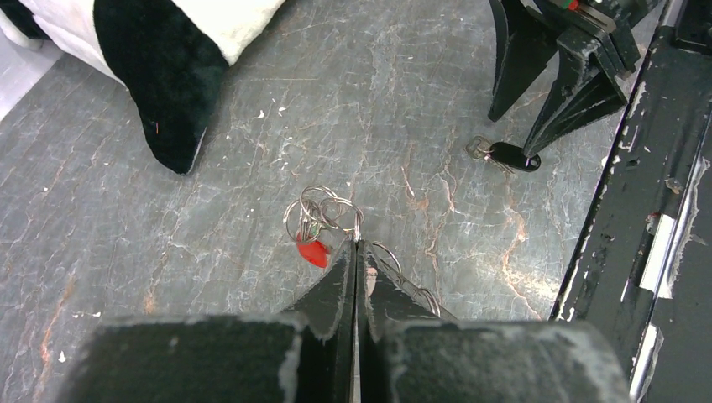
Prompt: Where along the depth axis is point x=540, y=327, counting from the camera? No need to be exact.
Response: ~3 centimetres

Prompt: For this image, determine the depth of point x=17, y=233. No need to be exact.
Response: ~41 centimetres

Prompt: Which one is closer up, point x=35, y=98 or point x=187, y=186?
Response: Point x=187, y=186

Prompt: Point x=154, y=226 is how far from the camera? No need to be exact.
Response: ~39 centimetres

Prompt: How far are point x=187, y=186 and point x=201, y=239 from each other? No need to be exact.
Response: ~7 centimetres

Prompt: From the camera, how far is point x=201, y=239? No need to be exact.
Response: ~37 centimetres

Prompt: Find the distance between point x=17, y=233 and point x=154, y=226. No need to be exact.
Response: ~18 centimetres

